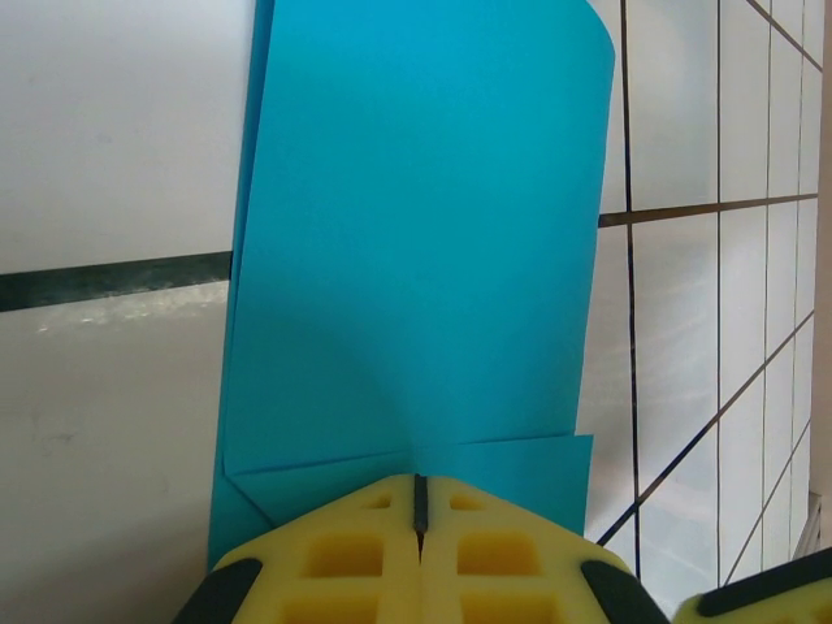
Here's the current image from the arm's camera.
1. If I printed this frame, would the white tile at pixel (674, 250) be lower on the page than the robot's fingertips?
no
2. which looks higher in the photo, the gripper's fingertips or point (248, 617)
the gripper's fingertips
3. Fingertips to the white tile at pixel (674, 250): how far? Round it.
6 inches
